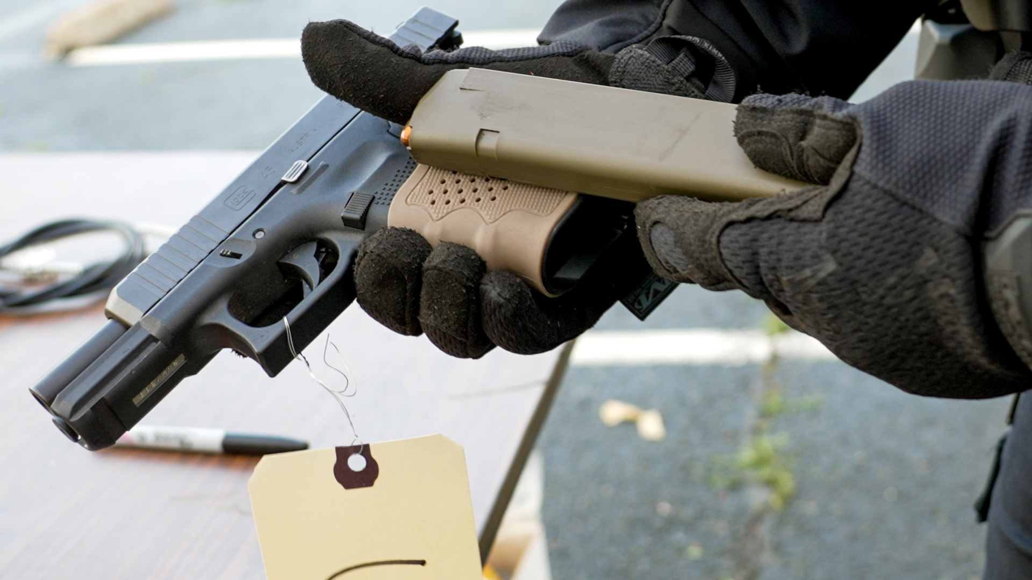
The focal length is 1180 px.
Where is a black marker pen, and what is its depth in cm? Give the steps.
Pixel: (206, 442)
Opposite edges: (119, 437), (307, 446)
Apparent size = √((307 − 119)² + (446 − 437)²) = 188 px
Actual size ≈ 12.0 cm
Distance from the camera = focal length × actual size ÷ apparent size = 1180 × 12.0 ÷ 188 = 75.3 cm
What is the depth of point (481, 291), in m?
0.638
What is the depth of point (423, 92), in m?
0.674
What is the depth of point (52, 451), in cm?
77.4
